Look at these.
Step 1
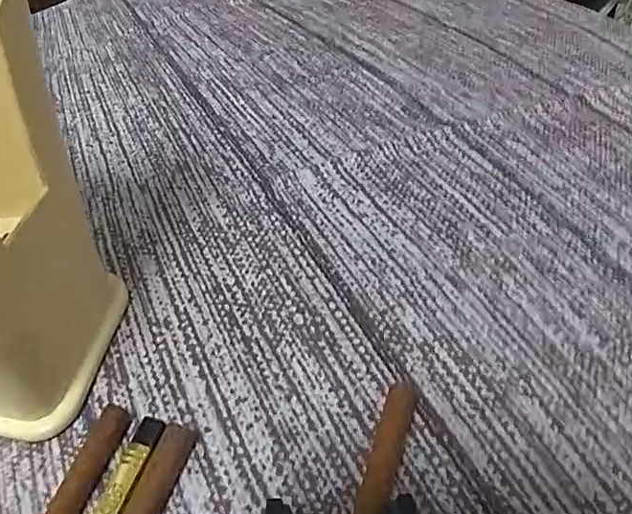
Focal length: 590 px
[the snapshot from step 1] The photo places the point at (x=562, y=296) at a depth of 16.6 centimetres.
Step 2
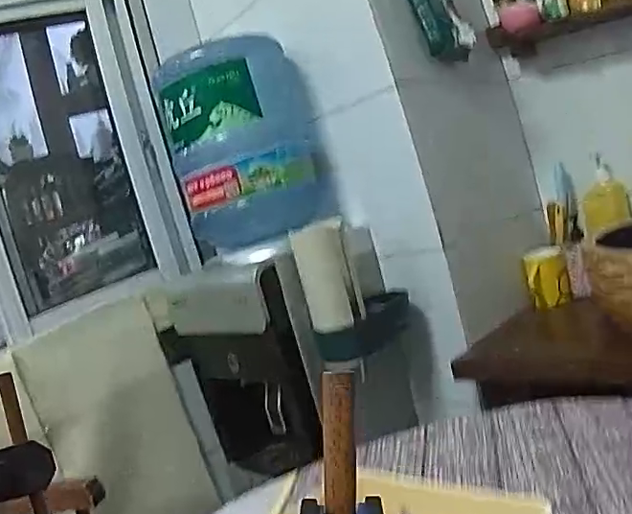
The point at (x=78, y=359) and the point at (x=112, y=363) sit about 7.4 centimetres from each other.
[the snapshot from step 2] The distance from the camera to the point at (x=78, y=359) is 105.2 centimetres.
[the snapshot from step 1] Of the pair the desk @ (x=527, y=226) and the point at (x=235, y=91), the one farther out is the point at (x=235, y=91).
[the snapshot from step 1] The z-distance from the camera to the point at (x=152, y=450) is 13.6 centimetres.
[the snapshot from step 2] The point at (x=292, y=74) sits 109.7 centimetres from the camera.
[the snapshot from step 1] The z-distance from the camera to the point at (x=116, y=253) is 20.0 centimetres.
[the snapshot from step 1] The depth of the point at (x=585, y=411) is 13.6 centimetres.
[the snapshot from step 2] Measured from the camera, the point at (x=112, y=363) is 109.7 centimetres away.
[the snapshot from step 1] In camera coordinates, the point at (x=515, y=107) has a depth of 25.1 centimetres.
